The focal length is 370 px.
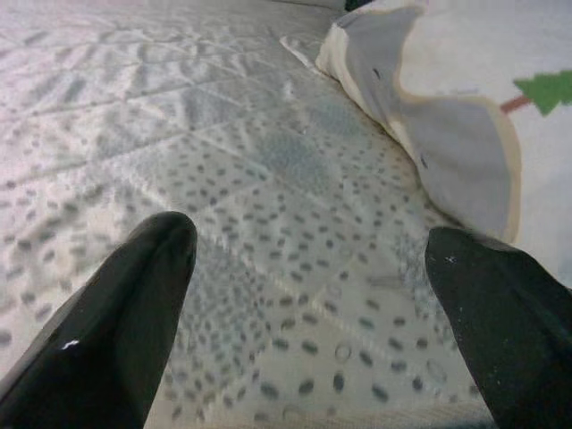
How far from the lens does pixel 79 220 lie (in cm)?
22.6

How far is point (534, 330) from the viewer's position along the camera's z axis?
0.203ft

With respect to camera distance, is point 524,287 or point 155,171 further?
point 155,171

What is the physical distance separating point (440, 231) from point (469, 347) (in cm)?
3.0

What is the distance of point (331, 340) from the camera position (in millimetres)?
189

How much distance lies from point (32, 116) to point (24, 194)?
127 mm

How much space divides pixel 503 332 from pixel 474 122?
0.795 ft

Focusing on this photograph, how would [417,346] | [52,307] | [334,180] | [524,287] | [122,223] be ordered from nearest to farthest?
[524,287], [52,307], [417,346], [122,223], [334,180]

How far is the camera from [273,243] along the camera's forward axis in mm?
241

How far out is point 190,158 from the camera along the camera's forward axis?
310mm

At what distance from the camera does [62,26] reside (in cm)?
57.4

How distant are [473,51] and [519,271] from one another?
0.293 m

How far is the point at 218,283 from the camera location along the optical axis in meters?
0.204

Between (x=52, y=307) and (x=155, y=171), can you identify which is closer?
(x=52, y=307)

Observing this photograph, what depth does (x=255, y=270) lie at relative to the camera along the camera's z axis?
21.8 centimetres

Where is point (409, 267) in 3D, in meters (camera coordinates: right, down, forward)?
(0.082, 0.037, 0.249)

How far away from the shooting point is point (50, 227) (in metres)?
0.217

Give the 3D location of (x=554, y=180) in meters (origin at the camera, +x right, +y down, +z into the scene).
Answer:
(0.157, -0.019, 0.215)

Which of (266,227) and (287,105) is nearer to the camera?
(266,227)

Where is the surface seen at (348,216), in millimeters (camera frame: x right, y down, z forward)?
(45, 3, 285)

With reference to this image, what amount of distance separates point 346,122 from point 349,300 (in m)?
0.287

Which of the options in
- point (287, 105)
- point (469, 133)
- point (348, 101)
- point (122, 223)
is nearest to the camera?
point (122, 223)

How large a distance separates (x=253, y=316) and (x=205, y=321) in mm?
25
